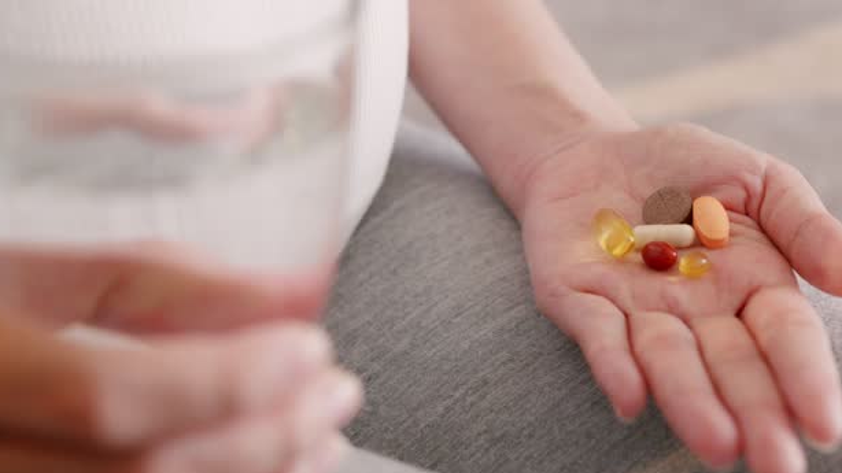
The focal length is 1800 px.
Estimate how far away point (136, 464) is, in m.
0.461
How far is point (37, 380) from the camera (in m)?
0.460
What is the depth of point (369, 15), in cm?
65.7
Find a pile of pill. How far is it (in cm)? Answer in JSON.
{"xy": [667, 231], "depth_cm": 68.1}
